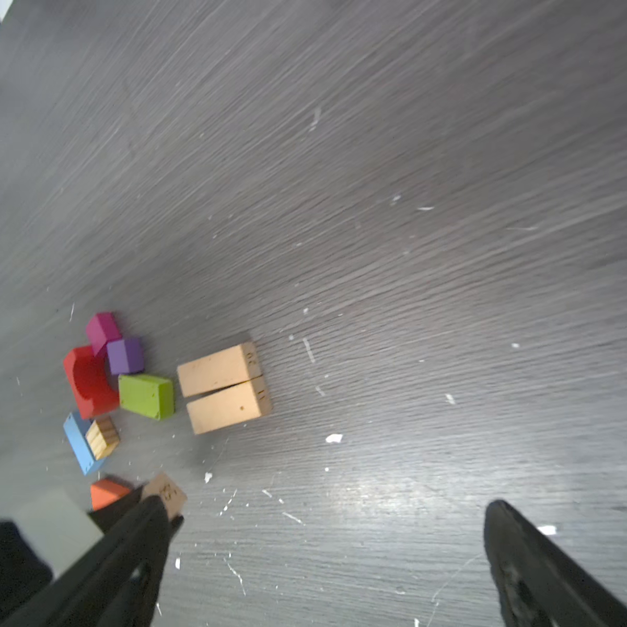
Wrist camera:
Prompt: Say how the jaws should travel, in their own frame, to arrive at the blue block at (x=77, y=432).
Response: left: 10.5 in, down: 7.4 in and forward: 8.9 in

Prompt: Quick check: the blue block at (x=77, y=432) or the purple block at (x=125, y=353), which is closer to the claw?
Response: the purple block

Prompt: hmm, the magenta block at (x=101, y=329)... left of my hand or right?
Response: left

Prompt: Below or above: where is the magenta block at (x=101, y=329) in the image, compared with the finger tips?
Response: above

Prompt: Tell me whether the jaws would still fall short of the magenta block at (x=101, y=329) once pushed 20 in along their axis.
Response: no

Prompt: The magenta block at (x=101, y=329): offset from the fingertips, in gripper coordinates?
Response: left: 8.3 in, down: 2.9 in and forward: 9.2 in

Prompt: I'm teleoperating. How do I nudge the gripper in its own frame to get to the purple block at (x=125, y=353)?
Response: left: 7.0 in, down: 3.3 in and forward: 8.2 in

